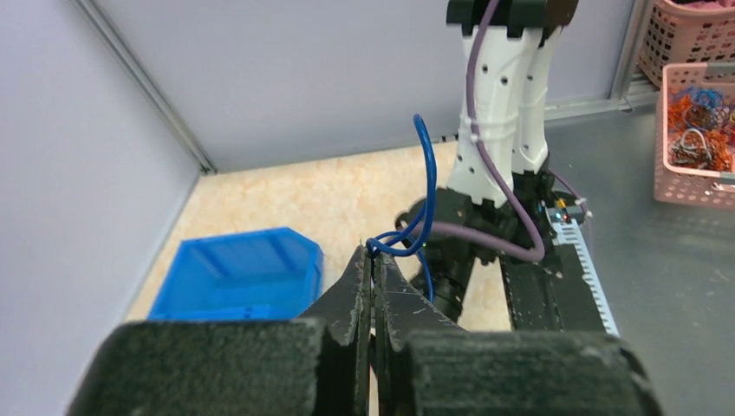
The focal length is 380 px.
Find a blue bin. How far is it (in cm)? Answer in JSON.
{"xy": [243, 276], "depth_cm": 70.9}
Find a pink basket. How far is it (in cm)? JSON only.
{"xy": [690, 36], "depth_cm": 68.7}
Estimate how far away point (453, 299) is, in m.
0.376
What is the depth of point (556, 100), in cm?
82.7
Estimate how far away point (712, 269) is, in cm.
52.4
